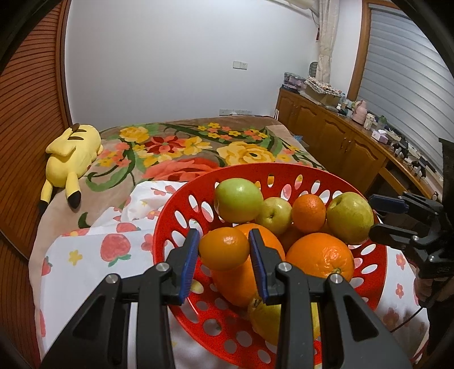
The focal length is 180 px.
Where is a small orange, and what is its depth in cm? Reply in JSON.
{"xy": [224, 247], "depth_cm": 10.7}
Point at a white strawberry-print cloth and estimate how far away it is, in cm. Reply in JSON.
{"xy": [108, 250], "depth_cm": 19.1}
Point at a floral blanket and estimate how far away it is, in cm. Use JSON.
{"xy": [182, 148], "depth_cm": 92.3}
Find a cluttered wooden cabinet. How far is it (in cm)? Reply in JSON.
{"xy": [340, 136], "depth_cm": 125.7}
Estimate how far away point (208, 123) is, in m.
1.19
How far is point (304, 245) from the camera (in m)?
0.15
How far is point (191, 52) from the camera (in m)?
1.36
